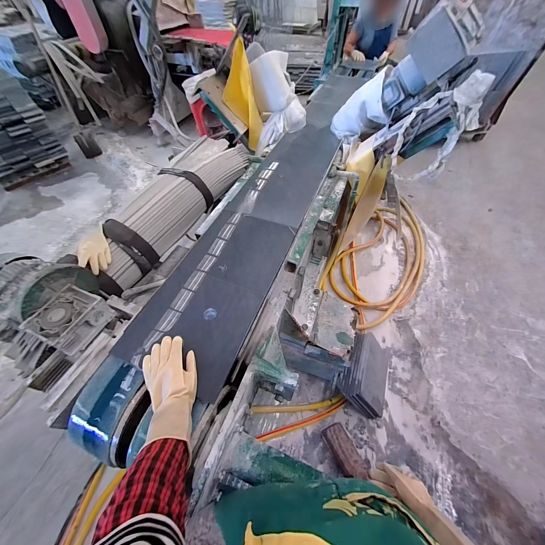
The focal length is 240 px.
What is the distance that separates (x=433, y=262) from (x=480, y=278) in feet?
1.11

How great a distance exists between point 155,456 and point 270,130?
1435 millimetres

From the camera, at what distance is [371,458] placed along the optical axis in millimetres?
1082

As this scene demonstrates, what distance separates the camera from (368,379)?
1110 millimetres

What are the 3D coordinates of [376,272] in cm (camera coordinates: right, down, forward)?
(75.4, 0.3, 174.5)

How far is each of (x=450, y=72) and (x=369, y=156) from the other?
1.255 ft

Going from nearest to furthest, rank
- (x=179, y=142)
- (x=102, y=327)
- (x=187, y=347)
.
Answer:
(x=187, y=347)
(x=102, y=327)
(x=179, y=142)

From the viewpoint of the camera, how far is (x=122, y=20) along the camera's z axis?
190.0cm

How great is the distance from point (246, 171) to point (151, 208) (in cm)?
48.5

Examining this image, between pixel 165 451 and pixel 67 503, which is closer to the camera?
pixel 165 451

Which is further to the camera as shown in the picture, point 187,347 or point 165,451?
point 187,347

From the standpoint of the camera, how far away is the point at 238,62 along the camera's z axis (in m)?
1.17

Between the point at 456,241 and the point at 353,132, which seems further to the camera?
the point at 456,241

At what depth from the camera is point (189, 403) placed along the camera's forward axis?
49.7cm

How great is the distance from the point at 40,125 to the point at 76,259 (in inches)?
75.90

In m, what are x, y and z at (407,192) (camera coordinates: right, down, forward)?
(1.300, -0.772, 2.313)

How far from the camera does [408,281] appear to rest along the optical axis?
5.532 ft

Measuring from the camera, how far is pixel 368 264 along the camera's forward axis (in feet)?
5.82

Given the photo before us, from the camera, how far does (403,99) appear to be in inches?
43.12

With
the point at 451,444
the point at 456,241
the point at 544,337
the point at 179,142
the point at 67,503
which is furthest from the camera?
the point at 179,142

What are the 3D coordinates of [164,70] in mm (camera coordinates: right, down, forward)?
(-972, -1820, 2167)

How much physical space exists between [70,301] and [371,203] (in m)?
1.40

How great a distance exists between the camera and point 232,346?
0.61 metres
